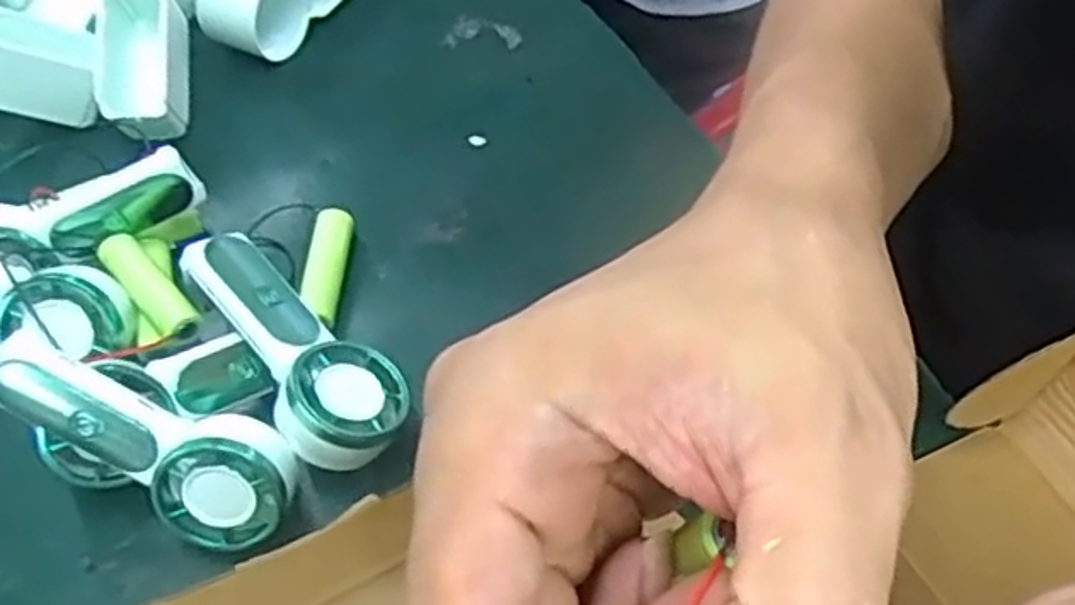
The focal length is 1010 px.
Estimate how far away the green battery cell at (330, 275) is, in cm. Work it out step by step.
Opposite edges: (339, 207), (315, 316)
Physical size ≈ 4.2 cm
Size in pixels = √((339 − 315)² + (316 − 207)²) = 112 px
Distance = focal length × physical size ÷ size in pixels = 1010 × 4.2 ÷ 112 = 37.9 cm
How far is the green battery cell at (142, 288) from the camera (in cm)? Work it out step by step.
Opposite edges: (120, 233), (174, 337)
Physical size ≈ 4.1 cm
Size in pixels = √((174 − 120)² + (337 − 233)²) = 117 px
Distance = focal length × physical size ÷ size in pixels = 1010 × 4.1 ÷ 117 = 35.4 cm
